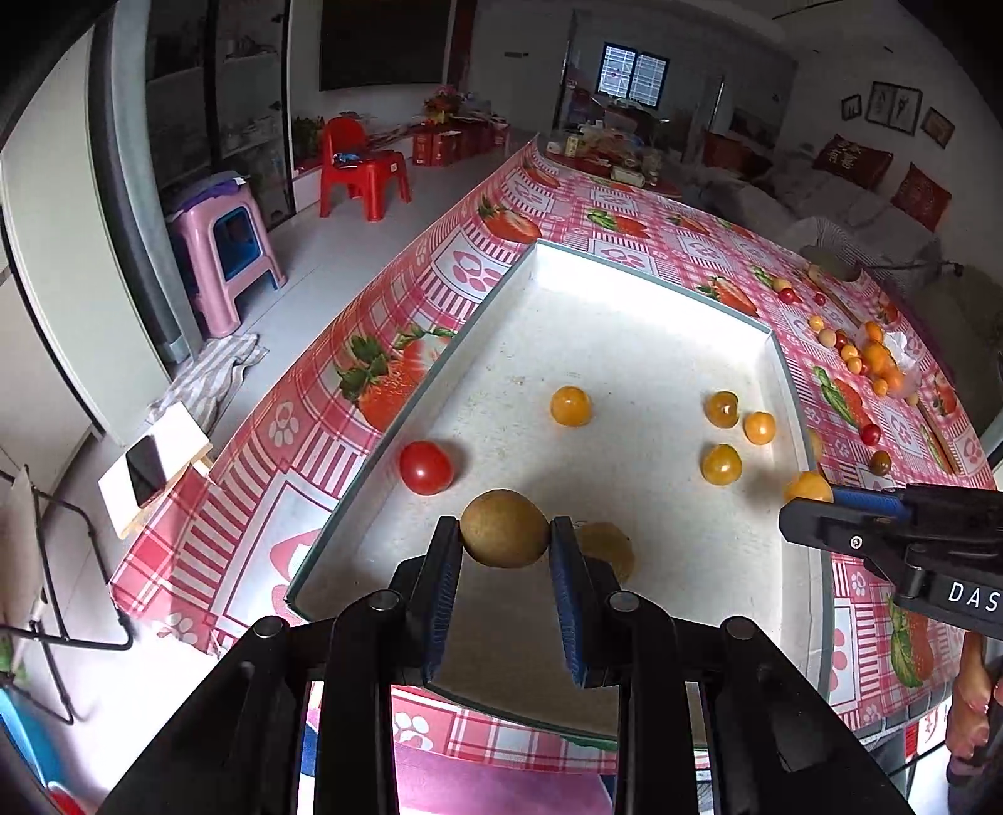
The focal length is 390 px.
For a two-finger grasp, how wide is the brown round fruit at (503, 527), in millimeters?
Just about 27 millimeters.

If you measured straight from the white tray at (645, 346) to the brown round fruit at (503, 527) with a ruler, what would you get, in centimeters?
They're about 20.1 centimeters apart.

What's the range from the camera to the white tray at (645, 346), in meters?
0.260 meters or so.

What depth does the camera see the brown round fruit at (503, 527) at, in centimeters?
About 10.9 centimeters.

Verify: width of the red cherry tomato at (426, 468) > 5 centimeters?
No

